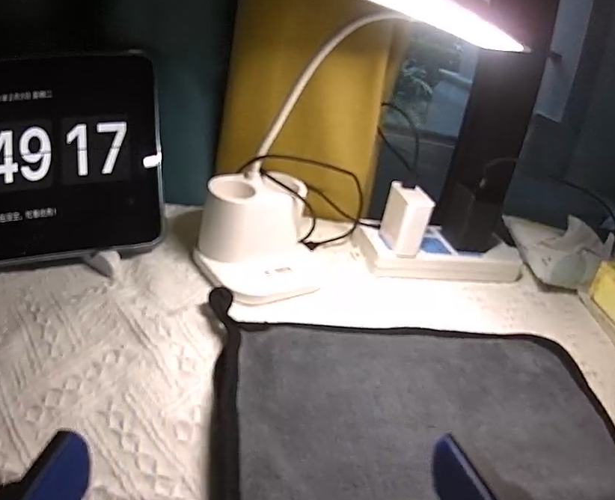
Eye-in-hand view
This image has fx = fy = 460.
Report the depth value at point (234, 194).
(A) 15.5 inches
(B) 158.6 inches
(C) 33.6 inches
(D) 73.0 inches
(A)
What distance is point (611, 398) from the camera at?
(A) 13.5 inches
(B) 6.8 inches
(A)
Ranking point (123, 37) and point (349, 459) by distance from the camera, which comes out farther?
(A) point (349, 459)
(B) point (123, 37)
(B)
What depth would a depth sensor at the camera report for point (267, 399)?
(A) 21.3 inches
(B) 10.5 inches
(C) 88.5 inches
(D) 43.5 inches
(B)
If I'm looking through this camera, how far away is point (154, 425)?
(A) 9.5 inches
(B) 2.5 inches
(C) 18.4 inches
(D) 4.9 inches
(A)
Say how far point (349, 459) is from point (267, 399).
(A) 4.2 inches
(B) 2.5 inches
(B)
